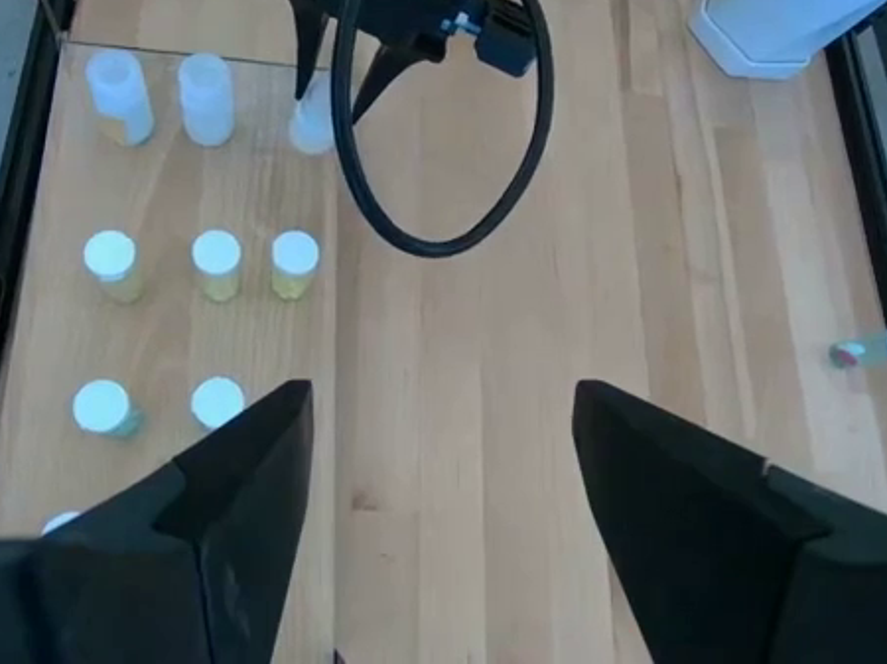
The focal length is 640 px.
(1) If arms enter from the left and right edges of the photo and the nearer arm always does the grasp, should the right arm take the small medicine bottle seen at (111, 249)?
Solution: no
(2) Camera's-eye view: which sideways move, right or left, would risk hitting the white cap seen at (215, 397)?
Solution: left
